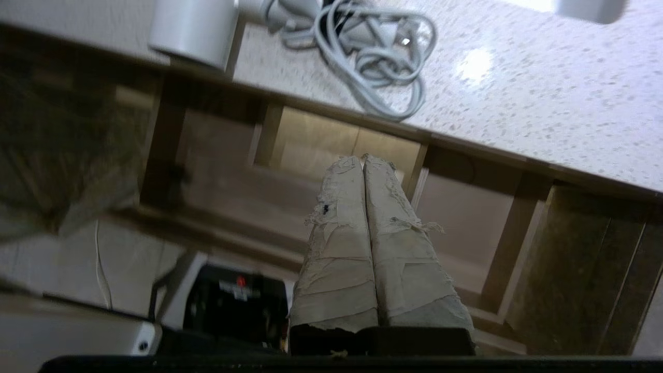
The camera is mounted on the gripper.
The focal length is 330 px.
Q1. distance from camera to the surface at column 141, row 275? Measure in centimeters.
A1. 113.0 centimeters

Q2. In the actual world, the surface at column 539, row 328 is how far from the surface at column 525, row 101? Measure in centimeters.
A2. 68.7 centimeters

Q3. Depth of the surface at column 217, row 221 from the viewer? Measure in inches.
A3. 33.6 inches

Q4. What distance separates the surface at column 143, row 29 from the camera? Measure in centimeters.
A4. 34.0 centimeters

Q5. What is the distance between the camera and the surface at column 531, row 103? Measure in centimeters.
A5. 30.0 centimeters

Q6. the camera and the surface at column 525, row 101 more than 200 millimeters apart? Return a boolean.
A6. true

